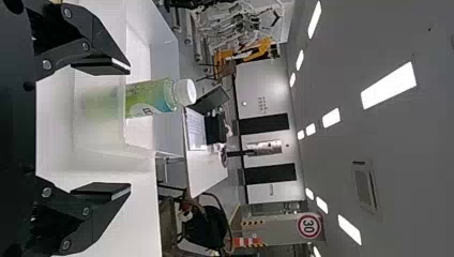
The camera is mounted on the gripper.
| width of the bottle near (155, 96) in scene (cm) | 5.0 |
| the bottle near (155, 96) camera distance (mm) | 356 |
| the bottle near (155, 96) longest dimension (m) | 0.110 |
